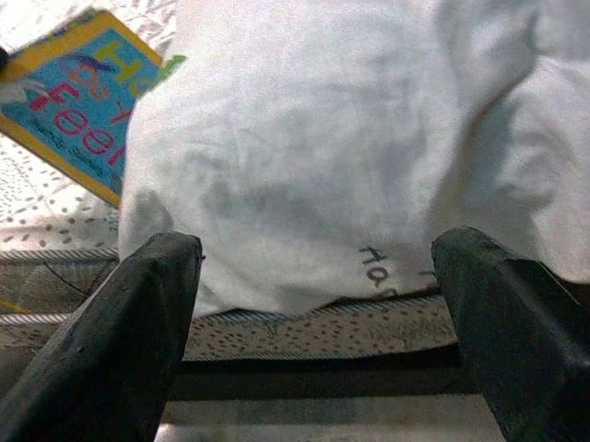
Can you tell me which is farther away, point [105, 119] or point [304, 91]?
Point [105, 119], I'd say.
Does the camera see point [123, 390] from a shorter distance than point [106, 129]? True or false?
true
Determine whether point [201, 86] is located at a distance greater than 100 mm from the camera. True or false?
true
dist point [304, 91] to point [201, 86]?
It comes to 72 mm.
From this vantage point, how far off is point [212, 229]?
Somewhere near 252 mm.
